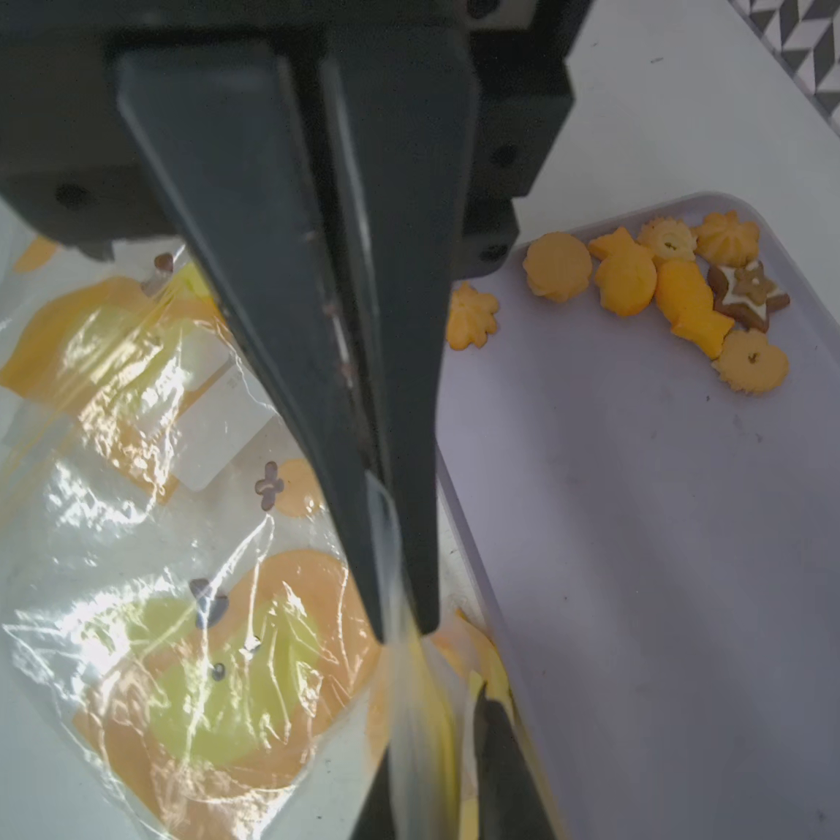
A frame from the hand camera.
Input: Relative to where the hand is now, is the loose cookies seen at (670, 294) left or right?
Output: Right.
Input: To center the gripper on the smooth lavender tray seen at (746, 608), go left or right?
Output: Right.
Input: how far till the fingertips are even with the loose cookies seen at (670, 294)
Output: 26.1 cm.
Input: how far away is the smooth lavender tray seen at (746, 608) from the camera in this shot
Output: 26.1 cm.
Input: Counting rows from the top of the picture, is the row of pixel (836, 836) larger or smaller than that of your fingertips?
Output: Larger.
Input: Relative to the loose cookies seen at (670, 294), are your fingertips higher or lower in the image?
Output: Lower.
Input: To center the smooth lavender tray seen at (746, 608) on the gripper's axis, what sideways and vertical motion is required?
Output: Right by 18.4 cm / down by 9.9 cm.
